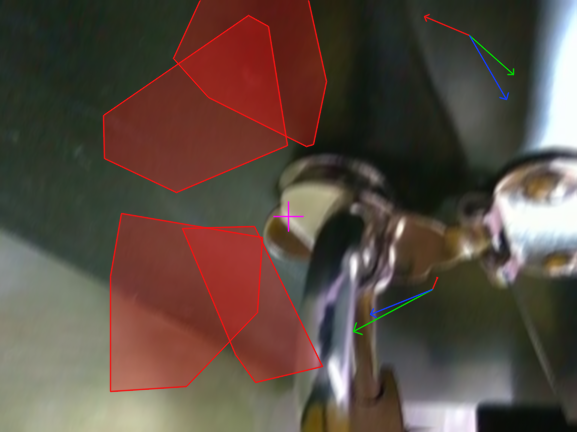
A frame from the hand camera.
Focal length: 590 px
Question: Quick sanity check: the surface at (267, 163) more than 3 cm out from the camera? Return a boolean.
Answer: true

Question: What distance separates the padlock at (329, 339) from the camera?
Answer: 6.1 cm

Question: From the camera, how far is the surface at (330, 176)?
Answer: 6.4 cm

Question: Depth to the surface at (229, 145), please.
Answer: 6.6 cm

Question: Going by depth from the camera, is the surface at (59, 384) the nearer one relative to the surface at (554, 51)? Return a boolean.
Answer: false

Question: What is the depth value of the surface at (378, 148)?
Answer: 6.1 cm

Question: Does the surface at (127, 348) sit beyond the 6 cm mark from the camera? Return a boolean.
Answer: true

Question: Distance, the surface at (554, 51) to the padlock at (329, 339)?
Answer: 3.5 cm

